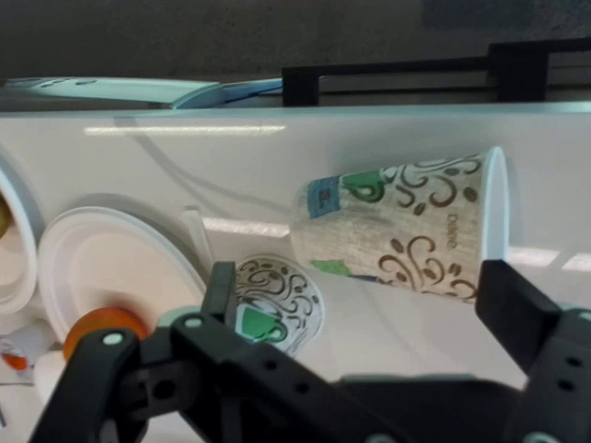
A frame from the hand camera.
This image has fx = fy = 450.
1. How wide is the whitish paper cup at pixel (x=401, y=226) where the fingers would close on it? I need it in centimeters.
About 7.2 centimeters across.
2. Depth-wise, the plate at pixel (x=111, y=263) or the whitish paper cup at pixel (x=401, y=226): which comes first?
The whitish paper cup sits closer.
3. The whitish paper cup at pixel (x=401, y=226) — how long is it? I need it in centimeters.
Roughly 13.5 centimeters.
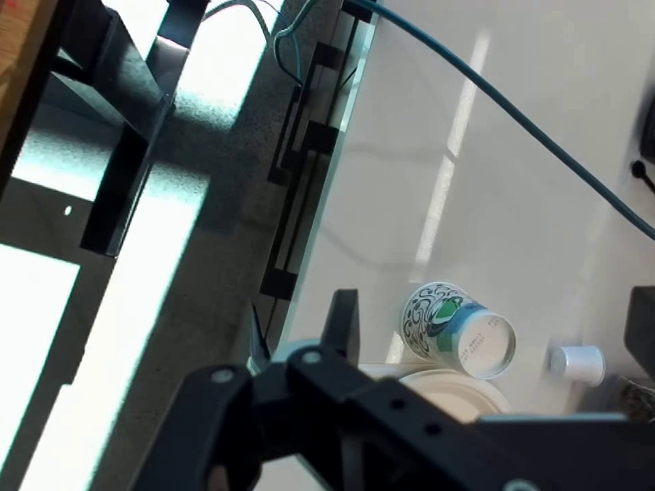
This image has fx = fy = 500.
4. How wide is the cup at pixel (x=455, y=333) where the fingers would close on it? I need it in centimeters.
About 6.8 centimeters across.
